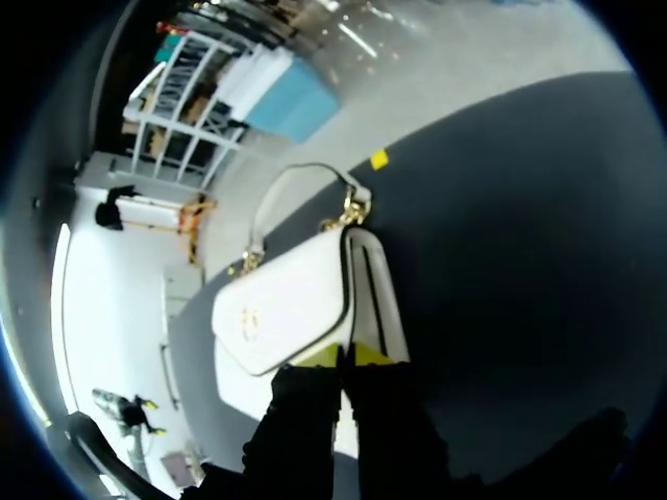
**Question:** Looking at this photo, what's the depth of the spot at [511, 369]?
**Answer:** From where the picture was taken, the spot at [511, 369] is about 8.9 cm away.

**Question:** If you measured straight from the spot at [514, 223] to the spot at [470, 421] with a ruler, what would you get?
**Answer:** In the real scene, the spot at [514, 223] and the spot at [470, 421] are separated by 12.6 cm, point to point.

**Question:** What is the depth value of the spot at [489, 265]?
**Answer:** The spot at [489, 265] is at a depth of 10.9 cm.

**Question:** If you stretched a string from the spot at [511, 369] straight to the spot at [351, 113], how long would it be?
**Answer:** The straight-line distance between the spot at [511, 369] and the spot at [351, 113] is 159.3 cm.

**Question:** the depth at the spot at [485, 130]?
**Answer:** The picture puts the spot at [485, 130] at a depth of 11.1 cm.

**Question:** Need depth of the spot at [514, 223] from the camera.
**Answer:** From the viewpoint of this photo, the spot at [514, 223] is 10.0 cm away.

